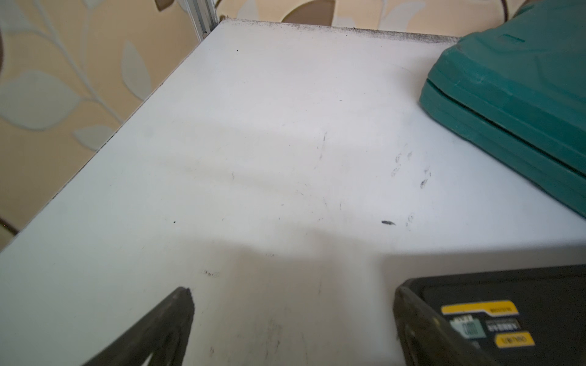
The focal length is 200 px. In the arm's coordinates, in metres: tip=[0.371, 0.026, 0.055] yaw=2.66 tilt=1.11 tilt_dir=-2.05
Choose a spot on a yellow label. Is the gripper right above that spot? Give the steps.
Yellow label: at (501, 308)
Going straight down, the gripper lands at: (293, 310)
Error right in the image ≈ 0.107 m
Error up in the image ≈ -0.003 m
Image right, in the arm's axes = (cos(yaw), sin(yaw)) = (cos(2.66), sin(2.66)) = (-0.886, 0.463)
Image up, in the arm's axes = (-sin(yaw), cos(yaw)) = (-0.463, -0.886)
Move = error right × image right + error up × image up = 0.107 × (-0.886, 0.463) + (-0.003) × (-0.463, -0.886) = (-0.093, 0.052) m
Goal = tip + move = (0.371, 0.026) + (-0.093, 0.052) = (0.278, 0.078) m
Distance to move = √((-0.093)² + 0.052²) = 0.107 m
Lined up (within 0.02 m)? 0.107 ≥ 0.02, so no
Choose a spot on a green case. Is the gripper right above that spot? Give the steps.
Green case: at (503, 90)
Going straight down, the gripper lands at: (293, 310)
Error right in the image ≈ 0.162 m
Error up in the image ≈ 0.130 m
Image right, in the arm's axes = (cos(yaw), sin(yaw)) = (cos(2.66), sin(2.66)) = (-0.886, 0.463)
Image up, in the arm's axes = (-sin(yaw), cos(yaw)) = (-0.463, -0.886)
Move = error right × image right + error up × image up = 0.162 × (-0.886, 0.463) + 0.130 × (-0.463, -0.886) = (-0.204, -0.040) m
Goal = tip + move = (0.371, 0.026) + (-0.204, -0.040) = (0.167, -0.014) m
Distance to move = √((-0.204)² + (-0.040)²) = 0.208 m
Lined up (within 0.02 m)? 0.208 ≥ 0.02, so no
